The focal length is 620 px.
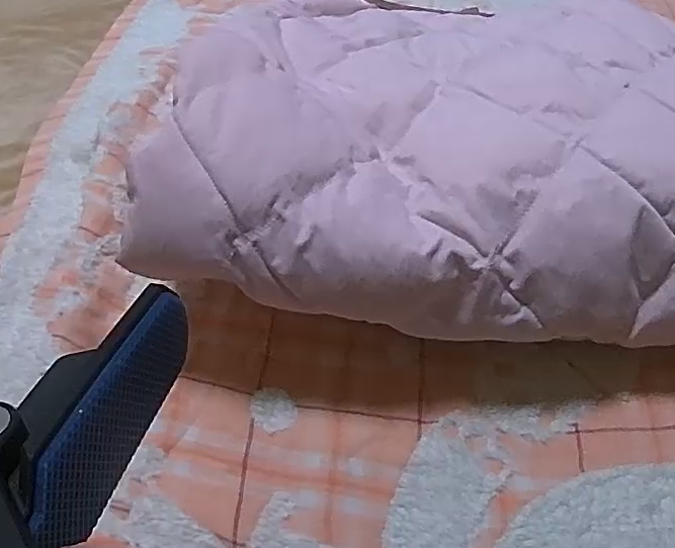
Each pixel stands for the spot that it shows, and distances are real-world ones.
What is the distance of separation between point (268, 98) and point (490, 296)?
0.444 feet

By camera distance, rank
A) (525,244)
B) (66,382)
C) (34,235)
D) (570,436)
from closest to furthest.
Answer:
1. (66,382)
2. (525,244)
3. (570,436)
4. (34,235)

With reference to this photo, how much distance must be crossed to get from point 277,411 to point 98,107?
0.303 metres

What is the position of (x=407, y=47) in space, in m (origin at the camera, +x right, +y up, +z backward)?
(0.040, 0.135, -0.351)

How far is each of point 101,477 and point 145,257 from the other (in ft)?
0.635

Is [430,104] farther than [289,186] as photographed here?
Yes

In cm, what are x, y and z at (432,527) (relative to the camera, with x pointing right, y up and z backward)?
(3.8, -11.8, -26.8)

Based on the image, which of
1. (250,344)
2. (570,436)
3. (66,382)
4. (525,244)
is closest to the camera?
(66,382)

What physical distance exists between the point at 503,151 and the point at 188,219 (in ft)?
0.469

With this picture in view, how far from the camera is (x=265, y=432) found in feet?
0.974

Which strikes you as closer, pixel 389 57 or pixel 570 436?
pixel 570 436

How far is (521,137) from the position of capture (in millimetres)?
275

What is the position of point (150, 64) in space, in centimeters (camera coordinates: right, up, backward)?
(-17.3, 17.9, -52.1)

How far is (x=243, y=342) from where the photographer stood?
32.8cm

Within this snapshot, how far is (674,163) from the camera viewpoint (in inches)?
10.38

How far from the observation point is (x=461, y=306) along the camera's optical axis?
10.56 inches

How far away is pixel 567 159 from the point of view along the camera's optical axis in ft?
0.880

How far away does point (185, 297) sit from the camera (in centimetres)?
34.4

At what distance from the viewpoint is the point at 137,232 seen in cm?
26.8

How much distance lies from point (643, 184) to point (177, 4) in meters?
0.539

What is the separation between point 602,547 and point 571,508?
0.026 meters

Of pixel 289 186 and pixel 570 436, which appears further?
pixel 570 436

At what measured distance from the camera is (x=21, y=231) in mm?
370
